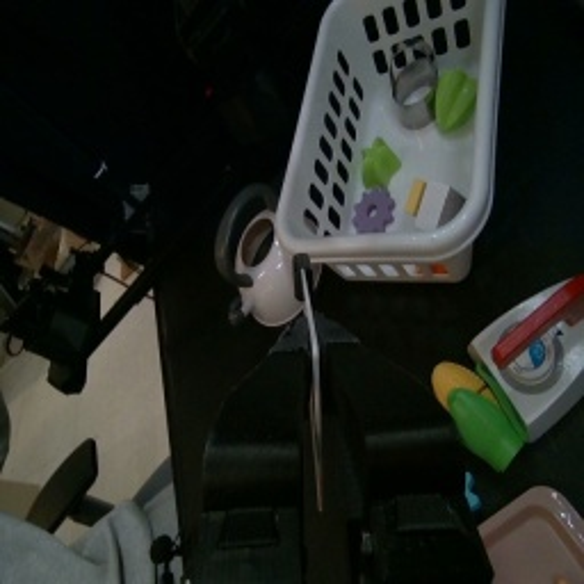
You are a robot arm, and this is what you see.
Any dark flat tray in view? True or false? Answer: false
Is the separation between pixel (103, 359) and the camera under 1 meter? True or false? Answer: false
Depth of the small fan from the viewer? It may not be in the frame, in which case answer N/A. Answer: N/A
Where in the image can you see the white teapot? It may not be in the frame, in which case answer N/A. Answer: (270, 274)
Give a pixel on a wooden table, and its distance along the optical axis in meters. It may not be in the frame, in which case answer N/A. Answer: N/A
